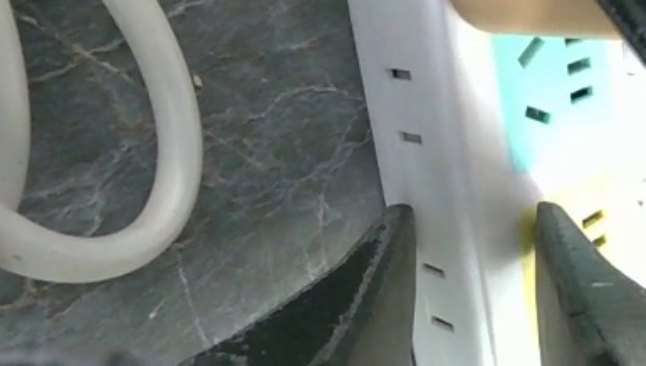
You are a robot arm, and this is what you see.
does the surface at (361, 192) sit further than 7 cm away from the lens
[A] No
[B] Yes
B
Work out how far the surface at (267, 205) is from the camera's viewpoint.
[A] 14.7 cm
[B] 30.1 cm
A
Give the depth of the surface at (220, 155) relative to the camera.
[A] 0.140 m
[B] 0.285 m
A
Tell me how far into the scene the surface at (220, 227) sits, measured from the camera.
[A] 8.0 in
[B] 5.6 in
B
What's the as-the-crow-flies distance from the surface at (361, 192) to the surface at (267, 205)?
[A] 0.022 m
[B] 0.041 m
A
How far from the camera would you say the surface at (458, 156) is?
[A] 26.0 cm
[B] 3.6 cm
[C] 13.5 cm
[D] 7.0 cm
C
